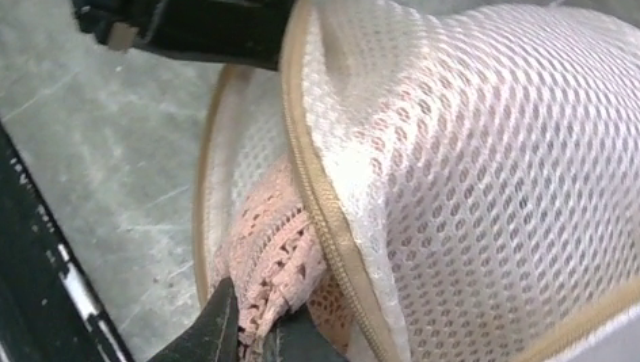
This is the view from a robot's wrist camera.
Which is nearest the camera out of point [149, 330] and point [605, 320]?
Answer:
point [605, 320]
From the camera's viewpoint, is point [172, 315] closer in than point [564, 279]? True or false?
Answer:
false
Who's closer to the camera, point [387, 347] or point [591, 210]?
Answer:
point [387, 347]
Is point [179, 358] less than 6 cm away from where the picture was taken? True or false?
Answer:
false
